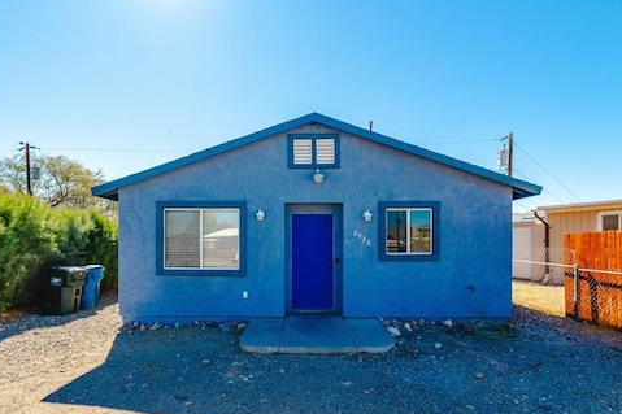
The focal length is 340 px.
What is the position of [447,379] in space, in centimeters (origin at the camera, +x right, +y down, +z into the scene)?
(172, 220, 422)

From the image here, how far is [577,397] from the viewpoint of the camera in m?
3.80

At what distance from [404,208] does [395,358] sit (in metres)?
2.98

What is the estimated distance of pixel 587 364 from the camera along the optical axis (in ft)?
15.6

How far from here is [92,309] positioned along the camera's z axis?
816cm

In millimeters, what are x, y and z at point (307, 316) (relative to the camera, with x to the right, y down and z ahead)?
(-100, 2240, 6748)

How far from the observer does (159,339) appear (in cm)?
576

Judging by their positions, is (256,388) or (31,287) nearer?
(256,388)

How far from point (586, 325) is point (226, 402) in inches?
277

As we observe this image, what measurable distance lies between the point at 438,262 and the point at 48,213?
965 centimetres

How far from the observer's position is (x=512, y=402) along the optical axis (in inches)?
144

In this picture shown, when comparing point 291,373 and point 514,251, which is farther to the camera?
point 514,251

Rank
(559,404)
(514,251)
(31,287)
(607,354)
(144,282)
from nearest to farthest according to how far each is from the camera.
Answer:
(559,404)
(607,354)
(144,282)
(31,287)
(514,251)

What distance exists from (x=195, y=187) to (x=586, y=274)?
8134 mm

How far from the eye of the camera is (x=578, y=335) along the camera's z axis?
601 cm

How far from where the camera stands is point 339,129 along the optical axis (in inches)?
268

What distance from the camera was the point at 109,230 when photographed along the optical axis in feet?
35.3

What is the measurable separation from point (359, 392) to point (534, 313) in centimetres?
579

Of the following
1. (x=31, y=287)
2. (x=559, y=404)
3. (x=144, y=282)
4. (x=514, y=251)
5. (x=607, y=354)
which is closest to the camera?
(x=559, y=404)

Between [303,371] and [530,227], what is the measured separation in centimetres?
1336

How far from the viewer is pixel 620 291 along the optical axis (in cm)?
630

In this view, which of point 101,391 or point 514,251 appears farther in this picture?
point 514,251

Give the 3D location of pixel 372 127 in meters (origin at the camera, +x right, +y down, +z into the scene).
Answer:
(2.18, -2.85, 12.46)
